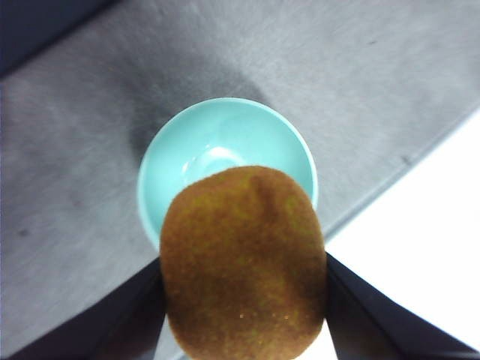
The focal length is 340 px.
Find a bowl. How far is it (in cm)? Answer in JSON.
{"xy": [217, 145], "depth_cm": 27.3}
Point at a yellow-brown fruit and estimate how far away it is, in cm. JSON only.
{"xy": [244, 262], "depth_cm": 9.6}
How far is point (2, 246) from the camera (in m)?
0.255
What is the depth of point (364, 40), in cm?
29.5
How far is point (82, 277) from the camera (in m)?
0.265
